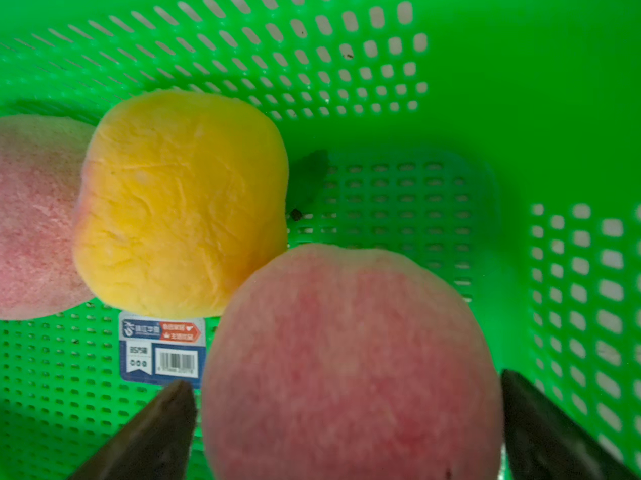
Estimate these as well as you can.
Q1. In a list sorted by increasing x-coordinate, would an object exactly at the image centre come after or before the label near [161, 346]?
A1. after

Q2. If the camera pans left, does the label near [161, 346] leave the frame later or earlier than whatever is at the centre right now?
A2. later

